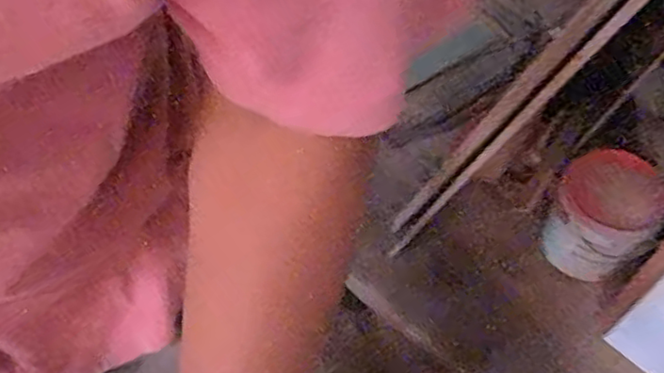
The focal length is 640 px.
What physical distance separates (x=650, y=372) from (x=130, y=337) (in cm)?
101.1

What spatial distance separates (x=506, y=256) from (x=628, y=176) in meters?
0.28

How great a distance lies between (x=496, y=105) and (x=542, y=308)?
22.35 inches

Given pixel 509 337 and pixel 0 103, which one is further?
pixel 509 337

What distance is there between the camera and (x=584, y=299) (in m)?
1.21

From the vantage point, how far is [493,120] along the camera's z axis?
0.84m

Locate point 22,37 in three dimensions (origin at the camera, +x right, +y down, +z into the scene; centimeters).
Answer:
(-9.4, -4.5, 20.0)

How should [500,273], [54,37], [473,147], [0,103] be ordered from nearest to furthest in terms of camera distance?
[54,37] < [0,103] < [473,147] < [500,273]

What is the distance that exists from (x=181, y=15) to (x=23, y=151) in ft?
0.31

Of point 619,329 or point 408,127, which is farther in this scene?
point 619,329

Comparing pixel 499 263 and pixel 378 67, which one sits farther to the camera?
pixel 499 263

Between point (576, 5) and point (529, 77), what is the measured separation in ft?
0.37

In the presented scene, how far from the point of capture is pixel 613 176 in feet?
3.94

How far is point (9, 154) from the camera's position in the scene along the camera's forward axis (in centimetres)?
26.8

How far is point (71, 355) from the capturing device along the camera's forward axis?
0.44 m

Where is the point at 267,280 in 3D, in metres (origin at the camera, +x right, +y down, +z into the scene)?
(-0.102, 0.150, 1.029)

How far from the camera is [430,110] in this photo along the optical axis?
0.89 meters

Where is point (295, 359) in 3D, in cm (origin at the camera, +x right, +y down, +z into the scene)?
(-7.0, 33.1, 123.0)

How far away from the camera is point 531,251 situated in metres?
1.28

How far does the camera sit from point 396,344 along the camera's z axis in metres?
1.24

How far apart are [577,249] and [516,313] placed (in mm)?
181

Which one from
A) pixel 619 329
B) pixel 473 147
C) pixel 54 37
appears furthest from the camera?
pixel 619 329

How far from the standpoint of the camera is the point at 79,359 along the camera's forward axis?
0.45 meters
